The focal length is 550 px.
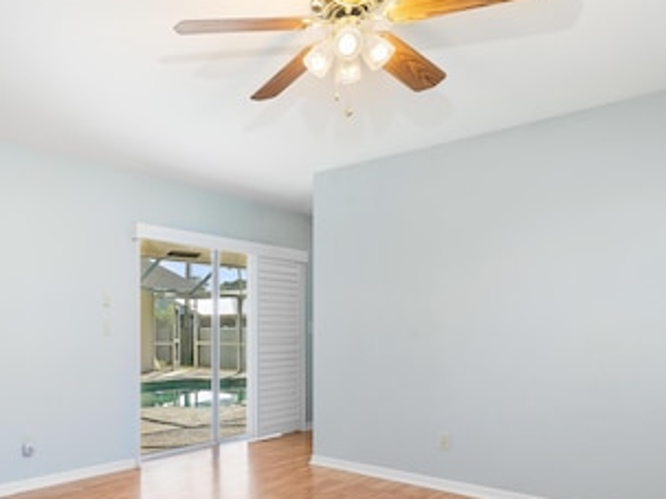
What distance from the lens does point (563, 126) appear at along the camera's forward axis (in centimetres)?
421

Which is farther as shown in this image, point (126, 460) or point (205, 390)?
point (205, 390)

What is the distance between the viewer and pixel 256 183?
5.33 m

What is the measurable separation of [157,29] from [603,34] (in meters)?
2.05

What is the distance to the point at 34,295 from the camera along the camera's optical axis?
3.74 meters

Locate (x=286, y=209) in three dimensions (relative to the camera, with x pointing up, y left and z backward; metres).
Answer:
(0.43, 0.59, -6.53)

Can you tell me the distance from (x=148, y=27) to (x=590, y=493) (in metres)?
3.73

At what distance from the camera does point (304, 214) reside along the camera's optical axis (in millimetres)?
6839

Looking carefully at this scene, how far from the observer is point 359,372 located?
15.5ft

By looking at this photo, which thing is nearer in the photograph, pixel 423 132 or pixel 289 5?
pixel 289 5

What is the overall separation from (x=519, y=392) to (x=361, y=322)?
126 centimetres

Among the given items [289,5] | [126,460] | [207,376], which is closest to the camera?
[289,5]

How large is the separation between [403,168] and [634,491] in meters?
2.65

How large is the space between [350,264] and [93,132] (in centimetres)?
235

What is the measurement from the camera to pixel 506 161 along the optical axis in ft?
14.4

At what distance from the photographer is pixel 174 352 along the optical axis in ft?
23.3

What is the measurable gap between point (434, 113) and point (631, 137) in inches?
44.4

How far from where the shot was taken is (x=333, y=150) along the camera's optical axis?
457cm

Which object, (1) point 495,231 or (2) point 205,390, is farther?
(2) point 205,390

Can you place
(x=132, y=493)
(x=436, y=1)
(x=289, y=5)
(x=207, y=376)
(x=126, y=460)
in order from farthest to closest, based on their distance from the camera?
(x=207, y=376)
(x=126, y=460)
(x=132, y=493)
(x=289, y=5)
(x=436, y=1)

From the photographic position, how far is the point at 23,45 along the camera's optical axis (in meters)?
2.50

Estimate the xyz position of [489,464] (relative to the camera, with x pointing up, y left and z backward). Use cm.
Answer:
(-154, -105, -413)

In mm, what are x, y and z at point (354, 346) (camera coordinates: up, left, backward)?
(-830, -143, -4773)
